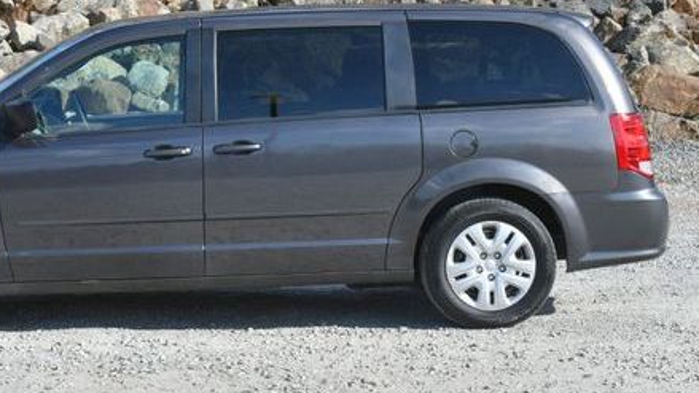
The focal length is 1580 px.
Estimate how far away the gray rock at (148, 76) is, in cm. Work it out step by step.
Opposite edges: (127, 77), (169, 77)
Real size ~ 22.7 cm
Size in pixels = 169 - 127 = 42 px
Distance = focal length * real size / size in pixels = 1580 * 22.7 / 42 = 854.0 cm
